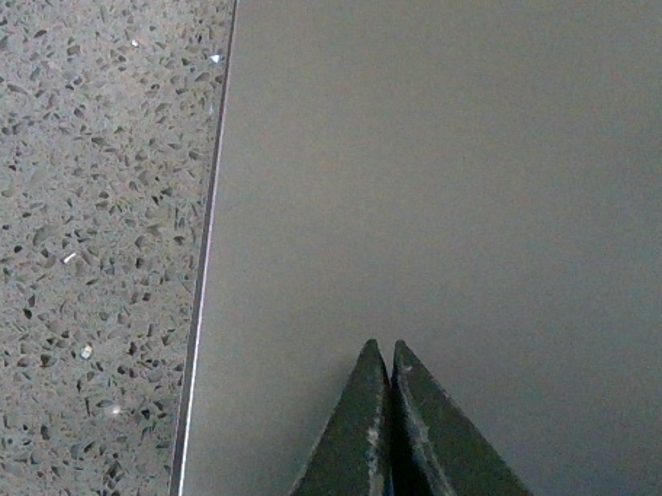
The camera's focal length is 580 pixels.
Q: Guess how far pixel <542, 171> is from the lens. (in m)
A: 0.132 meters
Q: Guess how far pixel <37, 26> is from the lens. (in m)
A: 0.137 meters
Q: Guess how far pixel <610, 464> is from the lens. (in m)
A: 0.109 meters
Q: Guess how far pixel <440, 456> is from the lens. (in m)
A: 0.069 meters
